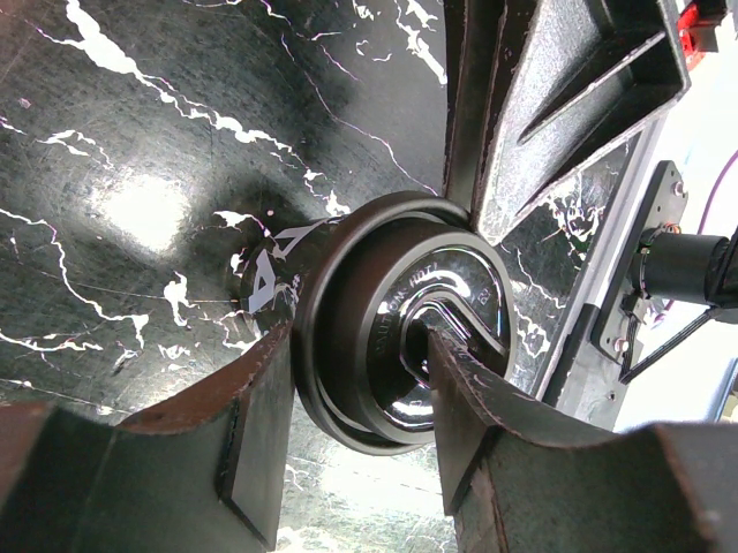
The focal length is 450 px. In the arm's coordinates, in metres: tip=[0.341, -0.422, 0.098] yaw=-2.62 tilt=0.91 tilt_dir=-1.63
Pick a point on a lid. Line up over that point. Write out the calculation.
Lid: pixel (392, 324)
Spot straight below the gripper: (364, 338)
Gap right in the image ~ -0.002 m
Gap up in the image ~ 0.008 m
Image right, in the arm's axes = (cos(yaw), sin(yaw)) = (cos(-2.62), sin(-2.62)) = (-0.867, -0.498)
Image up, in the arm's axes = (-sin(yaw), cos(yaw)) = (0.498, -0.867)
Move = gap right * image right + gap up * image up = -0.002 * (-0.867, -0.498) + 0.008 * (0.498, -0.867) = (0.006, -0.006) m
New position = tip + move = (0.341, -0.422) + (0.006, -0.006) = (0.347, -0.428) m
Distance to move = sqrt(0.006**2 + (-0.006)**2) = 0.008 m
Lined up before moving (within 0.02 m)? 0.008 < 0.02, so yes
